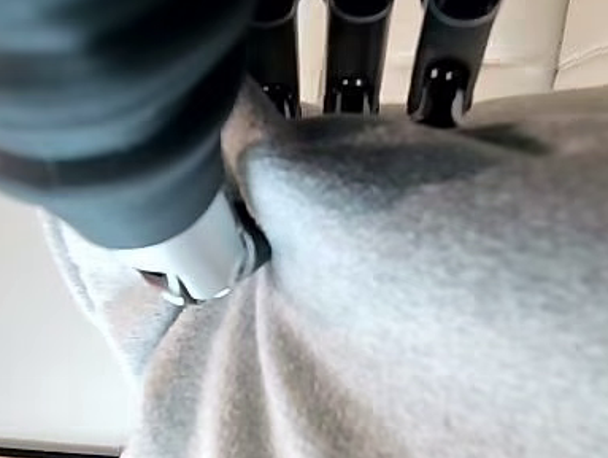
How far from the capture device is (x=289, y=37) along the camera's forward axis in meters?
0.12

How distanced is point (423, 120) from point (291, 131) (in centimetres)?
3.5

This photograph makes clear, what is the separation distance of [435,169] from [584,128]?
0.03 m

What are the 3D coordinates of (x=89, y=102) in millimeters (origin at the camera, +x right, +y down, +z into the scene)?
(-26, -15, 58)

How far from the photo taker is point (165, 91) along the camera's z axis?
0.207ft

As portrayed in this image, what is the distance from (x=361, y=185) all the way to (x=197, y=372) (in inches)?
2.61

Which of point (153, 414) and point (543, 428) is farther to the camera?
point (153, 414)

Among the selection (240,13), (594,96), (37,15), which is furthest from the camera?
(594,96)

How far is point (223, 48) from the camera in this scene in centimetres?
6.9

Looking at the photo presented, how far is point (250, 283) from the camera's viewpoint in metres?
0.13

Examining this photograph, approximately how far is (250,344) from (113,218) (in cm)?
5.7

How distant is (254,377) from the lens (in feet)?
0.41

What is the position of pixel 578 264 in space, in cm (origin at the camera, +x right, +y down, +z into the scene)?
(4.4, 0.6, 8.8)

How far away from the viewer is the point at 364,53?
0.445ft

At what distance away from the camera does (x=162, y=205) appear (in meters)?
0.08

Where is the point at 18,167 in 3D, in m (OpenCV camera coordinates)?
(-0.041, -0.009, 0.067)

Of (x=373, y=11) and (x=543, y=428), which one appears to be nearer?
(x=543, y=428)

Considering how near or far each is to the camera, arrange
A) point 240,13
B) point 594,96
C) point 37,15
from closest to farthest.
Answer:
point 37,15 < point 240,13 < point 594,96

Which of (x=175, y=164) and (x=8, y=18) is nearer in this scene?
(x=8, y=18)

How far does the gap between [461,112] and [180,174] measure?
0.08 meters

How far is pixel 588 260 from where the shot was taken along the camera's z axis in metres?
0.09

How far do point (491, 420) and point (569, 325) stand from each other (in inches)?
0.90

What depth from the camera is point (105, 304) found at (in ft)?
0.43
